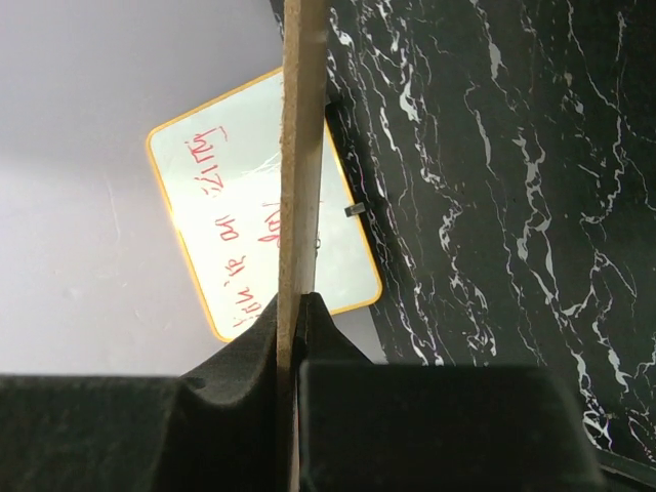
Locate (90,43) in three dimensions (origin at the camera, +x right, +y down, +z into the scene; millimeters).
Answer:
(-353, -301, 650)

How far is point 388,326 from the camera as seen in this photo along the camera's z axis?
0.683 metres

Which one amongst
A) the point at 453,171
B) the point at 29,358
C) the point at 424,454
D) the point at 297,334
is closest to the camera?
the point at 424,454

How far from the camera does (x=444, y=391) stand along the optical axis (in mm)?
33

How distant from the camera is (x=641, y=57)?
269 millimetres

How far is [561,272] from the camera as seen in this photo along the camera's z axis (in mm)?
367

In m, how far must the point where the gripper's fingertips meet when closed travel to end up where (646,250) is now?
0.271

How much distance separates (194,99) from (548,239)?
0.564 meters

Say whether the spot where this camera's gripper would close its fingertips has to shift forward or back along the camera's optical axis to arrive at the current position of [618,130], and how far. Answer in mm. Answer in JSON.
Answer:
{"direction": "forward", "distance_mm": 143}

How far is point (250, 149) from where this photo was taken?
63.1cm

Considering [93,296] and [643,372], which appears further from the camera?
[93,296]

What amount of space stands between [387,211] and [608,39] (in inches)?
12.80

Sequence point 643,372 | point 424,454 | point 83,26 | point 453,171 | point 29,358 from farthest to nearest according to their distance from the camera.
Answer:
1. point 83,26
2. point 29,358
3. point 453,171
4. point 643,372
5. point 424,454

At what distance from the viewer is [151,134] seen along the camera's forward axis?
2.170 feet

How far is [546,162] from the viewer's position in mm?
347

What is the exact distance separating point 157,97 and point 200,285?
0.297m

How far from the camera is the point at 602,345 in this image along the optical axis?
353mm

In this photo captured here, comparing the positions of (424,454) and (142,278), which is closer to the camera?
(424,454)

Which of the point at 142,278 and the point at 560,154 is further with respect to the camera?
the point at 142,278

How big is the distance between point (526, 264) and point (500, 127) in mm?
123

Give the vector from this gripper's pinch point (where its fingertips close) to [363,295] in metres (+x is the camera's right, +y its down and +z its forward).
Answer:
(0.060, 0.051, 0.477)

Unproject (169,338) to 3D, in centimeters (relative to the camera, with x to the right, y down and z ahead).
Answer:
(-24.0, 14.0, 66.4)

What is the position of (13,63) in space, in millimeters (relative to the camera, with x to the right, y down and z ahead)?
(-442, -257, 610)

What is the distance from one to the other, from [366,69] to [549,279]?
31.3 centimetres

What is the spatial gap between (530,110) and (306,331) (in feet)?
1.037

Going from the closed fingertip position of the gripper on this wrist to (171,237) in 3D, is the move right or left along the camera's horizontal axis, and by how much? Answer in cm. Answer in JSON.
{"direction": "left", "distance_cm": 22.9}

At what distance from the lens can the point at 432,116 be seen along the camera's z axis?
449 mm
